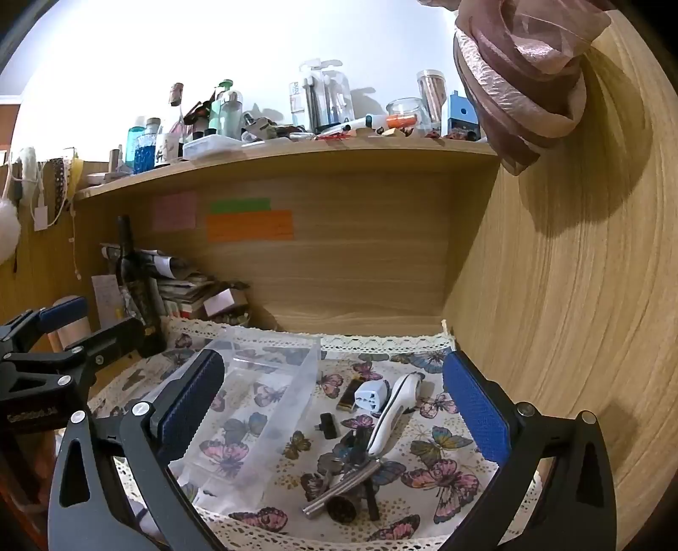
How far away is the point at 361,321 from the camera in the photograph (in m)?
0.562

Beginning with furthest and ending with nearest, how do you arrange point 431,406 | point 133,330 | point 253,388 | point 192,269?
point 192,269 → point 253,388 → point 431,406 → point 133,330

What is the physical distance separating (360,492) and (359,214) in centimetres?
46.0

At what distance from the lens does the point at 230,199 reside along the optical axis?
0.520 m

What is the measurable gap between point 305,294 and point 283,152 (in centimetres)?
33.3

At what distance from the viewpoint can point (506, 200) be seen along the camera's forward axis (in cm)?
25.5

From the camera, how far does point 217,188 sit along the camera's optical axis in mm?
514

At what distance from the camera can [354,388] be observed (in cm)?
37.6

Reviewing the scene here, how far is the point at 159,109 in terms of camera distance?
485 mm

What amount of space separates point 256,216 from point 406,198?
0.309 meters

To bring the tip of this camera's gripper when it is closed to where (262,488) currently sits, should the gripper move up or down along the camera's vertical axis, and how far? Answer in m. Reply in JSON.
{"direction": "down", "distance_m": 0.181}

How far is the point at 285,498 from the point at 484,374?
0.294m

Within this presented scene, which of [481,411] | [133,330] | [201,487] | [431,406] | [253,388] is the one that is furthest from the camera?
[253,388]

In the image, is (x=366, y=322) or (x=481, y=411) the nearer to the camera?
(x=481, y=411)

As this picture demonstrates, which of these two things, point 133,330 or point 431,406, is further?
point 431,406

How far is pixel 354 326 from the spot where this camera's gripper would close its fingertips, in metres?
0.445

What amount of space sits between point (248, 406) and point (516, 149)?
418 millimetres

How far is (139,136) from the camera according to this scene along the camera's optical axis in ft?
1.038

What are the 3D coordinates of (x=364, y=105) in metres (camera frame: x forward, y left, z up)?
(0.453, -0.067, 0.366)

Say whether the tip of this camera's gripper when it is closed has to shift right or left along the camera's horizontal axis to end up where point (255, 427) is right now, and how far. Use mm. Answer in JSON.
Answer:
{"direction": "left", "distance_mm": 101}

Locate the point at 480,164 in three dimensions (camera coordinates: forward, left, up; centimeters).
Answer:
(30.5, -21.2, 16.7)

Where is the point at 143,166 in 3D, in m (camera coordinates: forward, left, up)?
(0.333, 0.328, 0.199)

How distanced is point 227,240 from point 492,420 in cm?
57.6

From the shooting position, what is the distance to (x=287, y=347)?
18.78 inches

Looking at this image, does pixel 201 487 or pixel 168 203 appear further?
pixel 168 203

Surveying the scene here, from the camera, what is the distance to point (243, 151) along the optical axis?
284 mm

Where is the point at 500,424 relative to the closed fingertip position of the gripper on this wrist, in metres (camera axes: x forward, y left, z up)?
(-0.071, -0.050, -0.007)
